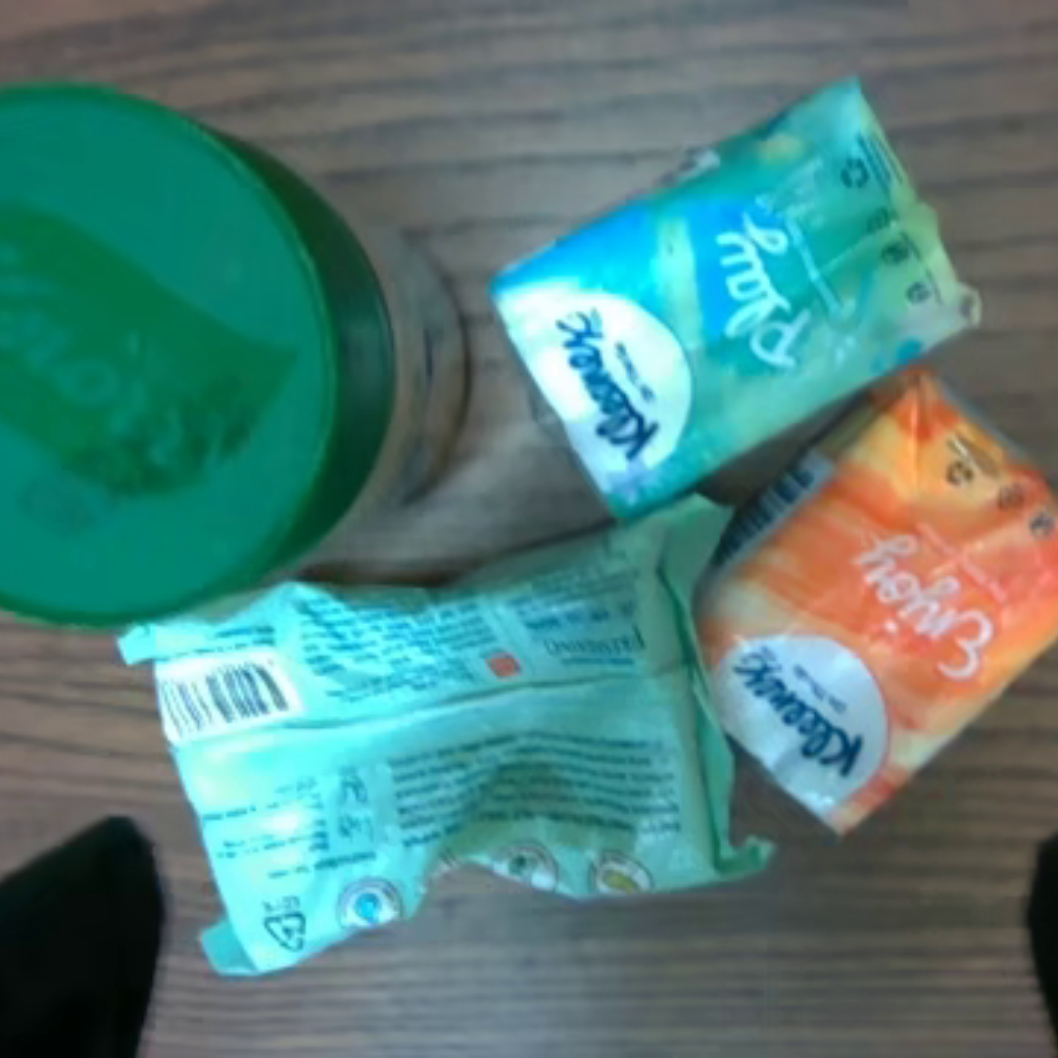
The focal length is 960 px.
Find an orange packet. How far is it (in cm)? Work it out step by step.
Position in the image: (909, 574)
Edges: (778, 482), (987, 704)
Size in the image = √((987 - 778)² + (704 - 482)²) = 305 px
Physical size ≈ 5.4 cm
Distance = focal length × physical size / size in the image = 960 × 5.4 / 305 = 17.0 cm
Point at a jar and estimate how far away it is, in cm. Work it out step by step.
Position in the image: (139, 371)
Edges: (17, 611), (229, 136)
Size in the image = √((229 - 17)² + (611 - 136)²) = 520 px
Physical size ≈ 6.4 cm
Distance = focal length × physical size / size in the image = 960 × 6.4 / 520 = 11.8 cm
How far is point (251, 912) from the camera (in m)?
0.187
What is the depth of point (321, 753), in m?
0.185
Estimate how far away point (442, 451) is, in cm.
18.3
